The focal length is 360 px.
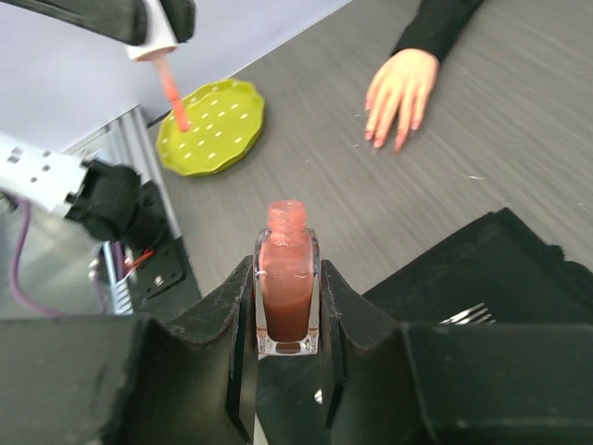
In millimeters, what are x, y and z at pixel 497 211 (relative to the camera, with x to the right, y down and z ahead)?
(228, -12, 412)

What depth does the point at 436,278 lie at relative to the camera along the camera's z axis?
1.289 ft

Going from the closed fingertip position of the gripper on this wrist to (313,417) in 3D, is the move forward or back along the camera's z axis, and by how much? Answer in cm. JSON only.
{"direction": "forward", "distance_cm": 22.0}

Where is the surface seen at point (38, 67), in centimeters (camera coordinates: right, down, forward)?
(-42.9, -25.6, 59.3)

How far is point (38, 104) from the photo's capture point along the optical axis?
25.04 inches

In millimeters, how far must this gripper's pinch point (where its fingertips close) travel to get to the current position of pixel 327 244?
312

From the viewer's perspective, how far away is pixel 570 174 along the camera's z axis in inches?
15.97

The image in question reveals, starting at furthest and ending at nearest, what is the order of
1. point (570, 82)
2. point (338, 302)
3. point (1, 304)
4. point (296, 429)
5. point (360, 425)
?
point (1, 304), point (570, 82), point (296, 429), point (338, 302), point (360, 425)

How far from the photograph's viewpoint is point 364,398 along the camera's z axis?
2.26 inches

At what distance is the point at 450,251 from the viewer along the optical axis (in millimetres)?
402

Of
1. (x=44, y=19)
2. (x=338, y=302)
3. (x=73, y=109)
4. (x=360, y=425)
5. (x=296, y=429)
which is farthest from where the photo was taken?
(x=73, y=109)

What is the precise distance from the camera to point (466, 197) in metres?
0.43

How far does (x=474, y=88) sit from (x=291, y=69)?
0.30 m

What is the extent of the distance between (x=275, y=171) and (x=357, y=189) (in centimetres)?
12.9

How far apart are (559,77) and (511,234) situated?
240 mm

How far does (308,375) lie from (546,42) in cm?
54.0

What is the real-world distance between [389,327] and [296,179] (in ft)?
1.48

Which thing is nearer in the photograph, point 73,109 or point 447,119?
point 447,119

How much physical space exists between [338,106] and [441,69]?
15.8 centimetres

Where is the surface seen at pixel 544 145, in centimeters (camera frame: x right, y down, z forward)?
(29.6, -9.2, 43.1)

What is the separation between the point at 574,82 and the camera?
1.491 feet

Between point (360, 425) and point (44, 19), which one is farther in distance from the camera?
point (44, 19)

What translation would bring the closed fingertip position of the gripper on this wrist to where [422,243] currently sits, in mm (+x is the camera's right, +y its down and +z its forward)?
(149, 7, 273)

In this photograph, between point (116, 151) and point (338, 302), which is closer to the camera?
point (338, 302)

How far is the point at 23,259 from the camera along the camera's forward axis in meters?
0.62

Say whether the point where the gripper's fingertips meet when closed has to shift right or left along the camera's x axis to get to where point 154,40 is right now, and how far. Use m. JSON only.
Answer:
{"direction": "left", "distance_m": 0.044}

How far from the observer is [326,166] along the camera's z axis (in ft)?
1.68
